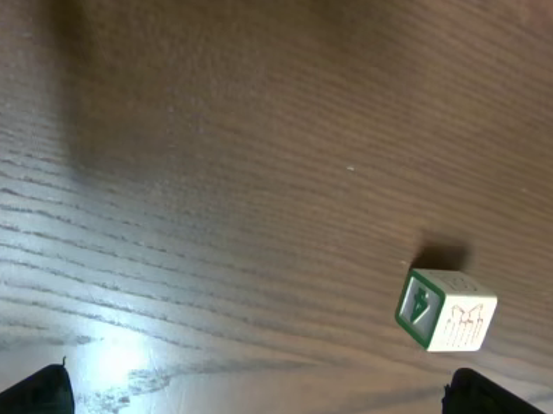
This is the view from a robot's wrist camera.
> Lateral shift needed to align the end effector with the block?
Approximately 8.4 centimeters right.
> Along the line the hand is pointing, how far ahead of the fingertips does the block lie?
About 9.5 centimeters along the axis.
